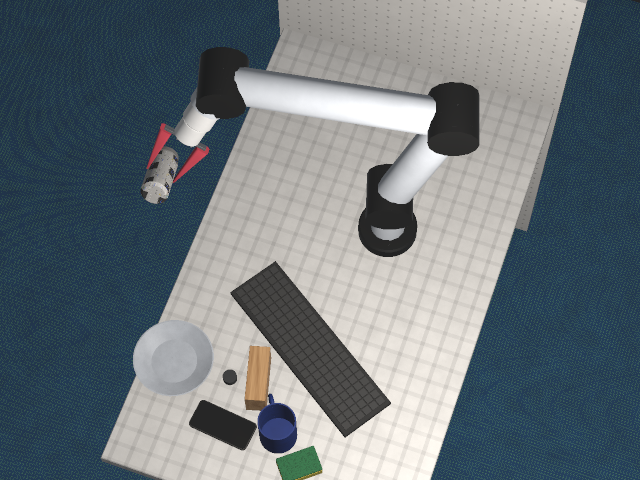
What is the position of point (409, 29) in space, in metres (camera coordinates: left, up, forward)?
(-0.212, 0.500, 3.743)

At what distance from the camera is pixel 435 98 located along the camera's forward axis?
3182mm

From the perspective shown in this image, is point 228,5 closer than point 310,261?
No

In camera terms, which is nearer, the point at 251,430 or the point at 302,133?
the point at 251,430

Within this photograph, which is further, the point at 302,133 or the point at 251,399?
the point at 302,133

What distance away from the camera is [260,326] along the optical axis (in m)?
3.59

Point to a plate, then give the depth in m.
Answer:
[173,358], 3.572 m

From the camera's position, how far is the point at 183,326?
3588 millimetres

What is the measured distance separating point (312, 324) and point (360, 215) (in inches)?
11.38

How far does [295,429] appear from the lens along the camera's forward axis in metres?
3.42

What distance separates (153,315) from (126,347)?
0.12 meters

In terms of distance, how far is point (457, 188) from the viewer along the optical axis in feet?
12.29

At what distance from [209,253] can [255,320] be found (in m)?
0.21

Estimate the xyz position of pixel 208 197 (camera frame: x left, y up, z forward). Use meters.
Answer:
(0.320, 0.122, 4.527)

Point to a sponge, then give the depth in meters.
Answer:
[299, 464], 3.439 meters

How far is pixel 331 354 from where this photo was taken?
3.56 m

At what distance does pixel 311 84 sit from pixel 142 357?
0.77 m

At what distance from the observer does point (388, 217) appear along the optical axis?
137.91 inches

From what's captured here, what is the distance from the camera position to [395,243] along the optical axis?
3.65m
